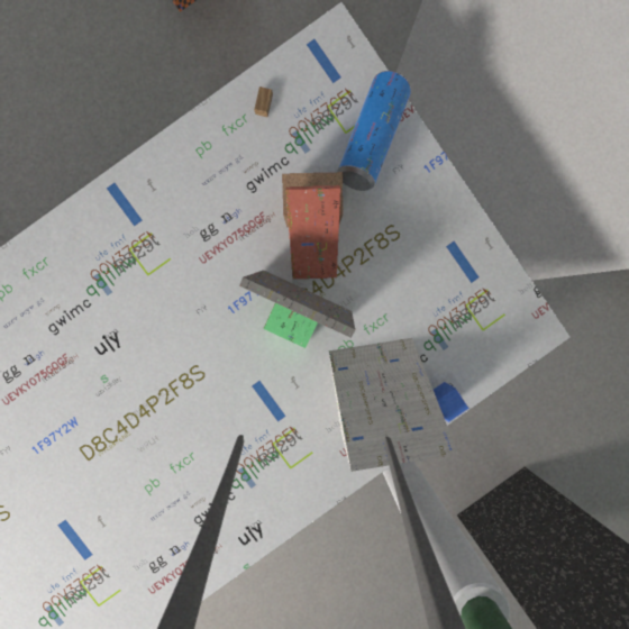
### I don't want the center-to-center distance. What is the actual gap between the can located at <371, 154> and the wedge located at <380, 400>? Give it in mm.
213

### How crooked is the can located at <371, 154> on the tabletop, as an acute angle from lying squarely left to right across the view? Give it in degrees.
69

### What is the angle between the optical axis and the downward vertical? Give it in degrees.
2

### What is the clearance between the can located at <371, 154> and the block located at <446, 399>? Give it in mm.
291

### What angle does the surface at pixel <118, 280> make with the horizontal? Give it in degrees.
0

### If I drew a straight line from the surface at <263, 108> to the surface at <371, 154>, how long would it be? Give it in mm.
167

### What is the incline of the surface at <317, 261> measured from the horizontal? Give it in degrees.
38

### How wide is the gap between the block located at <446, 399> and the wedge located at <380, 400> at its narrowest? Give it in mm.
6

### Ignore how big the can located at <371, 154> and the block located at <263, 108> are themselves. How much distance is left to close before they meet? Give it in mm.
121

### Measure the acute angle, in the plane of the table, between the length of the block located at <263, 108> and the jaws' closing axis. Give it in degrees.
77

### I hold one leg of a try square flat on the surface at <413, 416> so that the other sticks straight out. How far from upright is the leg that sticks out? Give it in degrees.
38

